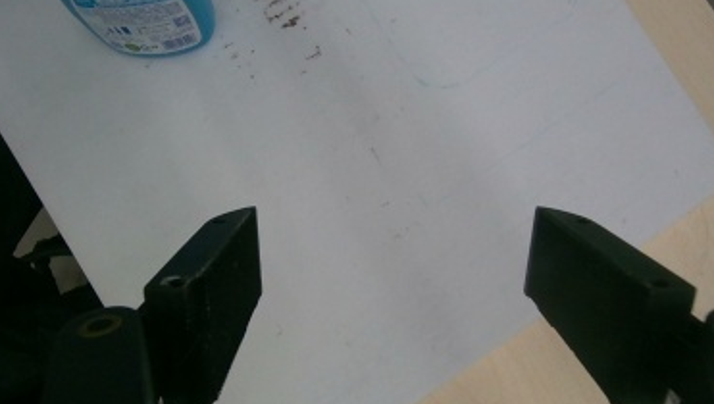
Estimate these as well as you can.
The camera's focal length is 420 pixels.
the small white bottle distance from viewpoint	no small white bottle in view
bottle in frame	YES
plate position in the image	can't see any plate
